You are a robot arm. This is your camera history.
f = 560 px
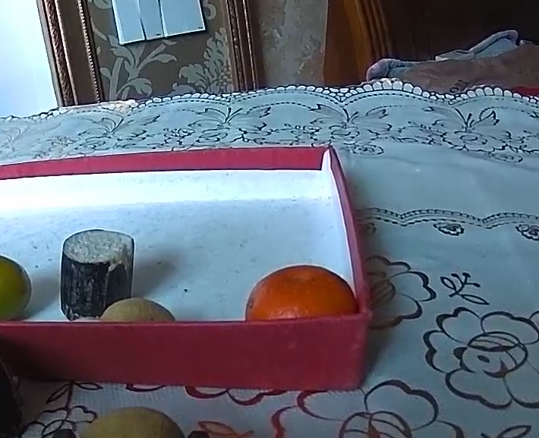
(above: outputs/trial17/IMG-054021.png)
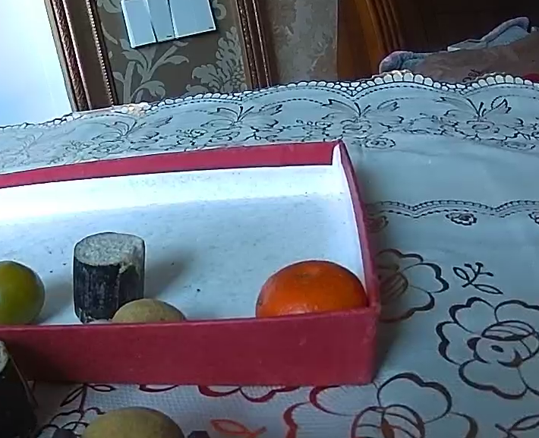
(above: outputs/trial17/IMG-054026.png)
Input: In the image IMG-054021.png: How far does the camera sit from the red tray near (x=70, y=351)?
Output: 19.9 centimeters
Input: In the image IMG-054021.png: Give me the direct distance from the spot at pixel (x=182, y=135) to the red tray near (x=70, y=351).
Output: 35.5 centimeters
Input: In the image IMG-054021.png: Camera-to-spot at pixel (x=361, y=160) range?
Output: 42.9 centimeters
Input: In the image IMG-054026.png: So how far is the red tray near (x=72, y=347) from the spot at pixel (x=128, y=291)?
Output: 4.9 centimeters
